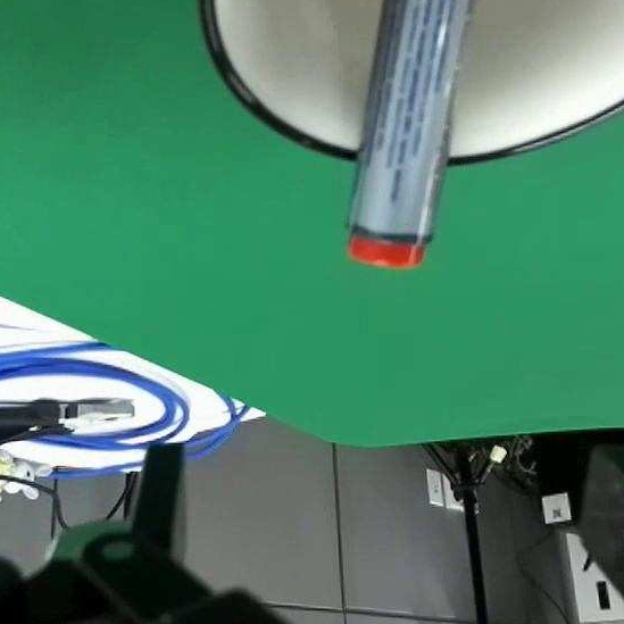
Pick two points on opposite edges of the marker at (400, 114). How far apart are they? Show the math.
Real span ~ 1.6 cm
Opposite edges: (366, 109), (449, 122)
Span in the image = sqrt((449 - 366)**2 + (122 - 109)**2) = 84 px
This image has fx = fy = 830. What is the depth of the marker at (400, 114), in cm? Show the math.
Distance = focal length * real span / span in the image = 830 * 1.6 / 84 = 15.8 cm
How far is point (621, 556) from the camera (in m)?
0.15
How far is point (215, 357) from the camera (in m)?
0.51
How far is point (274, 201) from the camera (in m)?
0.35
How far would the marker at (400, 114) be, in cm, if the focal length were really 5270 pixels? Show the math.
Distance = focal length * real span / span in the image = 5270 * 1.6 / 84 = 100.4 cm
